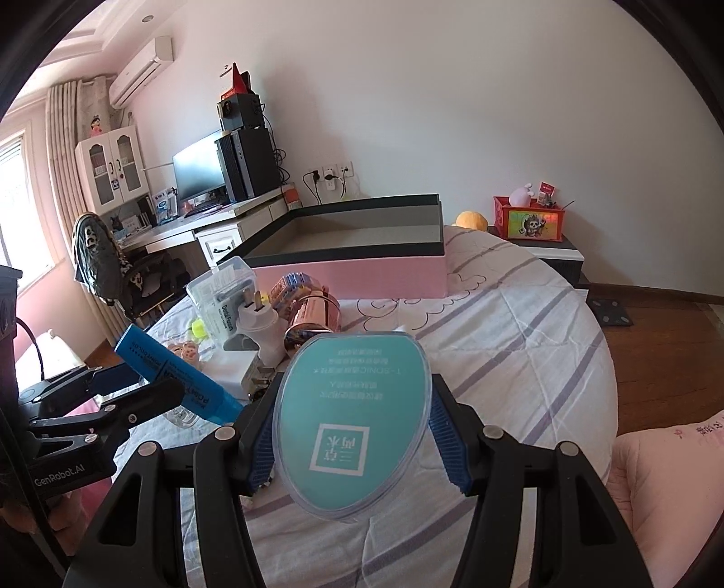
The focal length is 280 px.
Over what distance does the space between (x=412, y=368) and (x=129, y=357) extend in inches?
5.96

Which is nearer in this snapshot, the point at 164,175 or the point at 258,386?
the point at 258,386

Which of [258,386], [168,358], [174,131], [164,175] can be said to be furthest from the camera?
[164,175]

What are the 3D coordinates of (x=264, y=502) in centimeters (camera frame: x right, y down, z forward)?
(-5.3, 11.2, 12.7)

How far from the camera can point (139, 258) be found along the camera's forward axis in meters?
1.477

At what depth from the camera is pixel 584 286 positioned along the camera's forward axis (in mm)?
939

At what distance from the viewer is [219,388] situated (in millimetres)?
157

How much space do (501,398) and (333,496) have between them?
0.138 m

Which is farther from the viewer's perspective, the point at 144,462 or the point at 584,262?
the point at 584,262

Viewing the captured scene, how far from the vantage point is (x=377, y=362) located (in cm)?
9.5

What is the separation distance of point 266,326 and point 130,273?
5.686 ft

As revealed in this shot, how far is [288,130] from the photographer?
4.266 ft

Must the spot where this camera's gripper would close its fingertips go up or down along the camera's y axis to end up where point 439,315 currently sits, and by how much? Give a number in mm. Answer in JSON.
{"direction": "up", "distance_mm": 31}

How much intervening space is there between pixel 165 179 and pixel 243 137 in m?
1.210

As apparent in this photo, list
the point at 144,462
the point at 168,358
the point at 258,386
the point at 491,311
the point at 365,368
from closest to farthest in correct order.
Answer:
1. the point at 144,462
2. the point at 365,368
3. the point at 168,358
4. the point at 258,386
5. the point at 491,311

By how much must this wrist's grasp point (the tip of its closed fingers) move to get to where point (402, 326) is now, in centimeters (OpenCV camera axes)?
(4.0, -2.2, 11.9)

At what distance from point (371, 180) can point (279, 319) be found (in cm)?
133.9

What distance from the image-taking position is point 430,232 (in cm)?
42.7

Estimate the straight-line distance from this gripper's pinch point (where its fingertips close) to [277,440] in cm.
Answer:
5.6

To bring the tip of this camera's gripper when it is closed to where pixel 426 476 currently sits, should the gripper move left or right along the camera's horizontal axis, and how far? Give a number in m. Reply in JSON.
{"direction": "right", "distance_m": 0.037}

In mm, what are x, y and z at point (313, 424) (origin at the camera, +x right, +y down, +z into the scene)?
(-13, 36, 82)

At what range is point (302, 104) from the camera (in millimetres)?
1200

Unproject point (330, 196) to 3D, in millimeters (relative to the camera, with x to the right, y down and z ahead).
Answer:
(-145, -630, 1462)

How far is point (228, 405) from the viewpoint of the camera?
0.528ft

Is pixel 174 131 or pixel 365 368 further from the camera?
pixel 174 131

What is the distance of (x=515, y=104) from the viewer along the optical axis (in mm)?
914

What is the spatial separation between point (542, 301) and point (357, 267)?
192 mm
